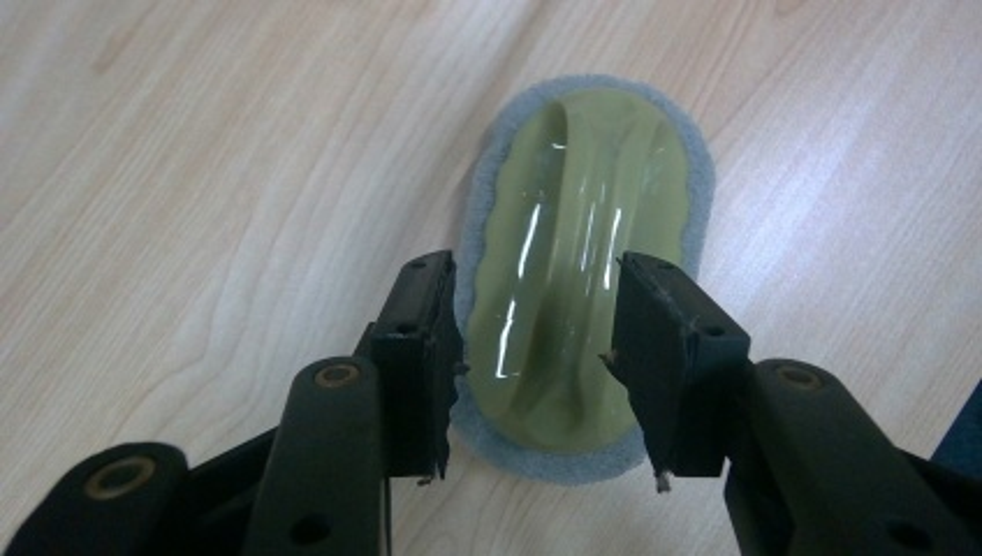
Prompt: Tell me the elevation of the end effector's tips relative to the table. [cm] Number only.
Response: 7.7

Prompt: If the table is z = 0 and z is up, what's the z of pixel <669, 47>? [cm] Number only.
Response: 0.0

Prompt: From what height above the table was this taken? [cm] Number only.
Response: 19.1

